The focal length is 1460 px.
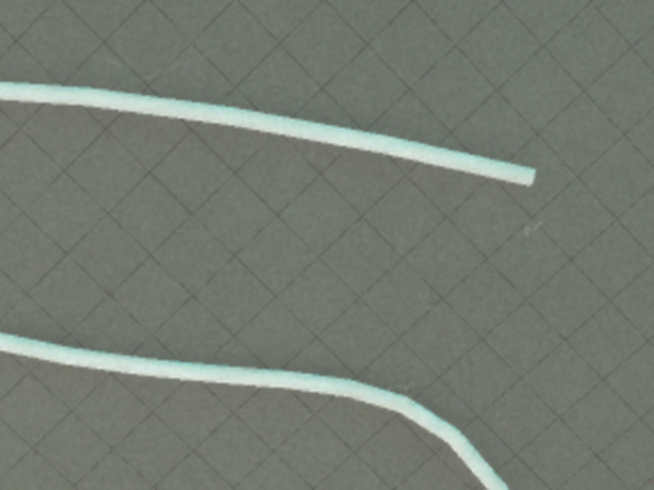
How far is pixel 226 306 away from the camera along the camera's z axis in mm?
392

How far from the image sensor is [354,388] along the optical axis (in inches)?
15.51

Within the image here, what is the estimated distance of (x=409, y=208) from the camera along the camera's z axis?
387 mm

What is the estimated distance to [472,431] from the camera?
40.3cm

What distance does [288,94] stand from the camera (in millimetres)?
378
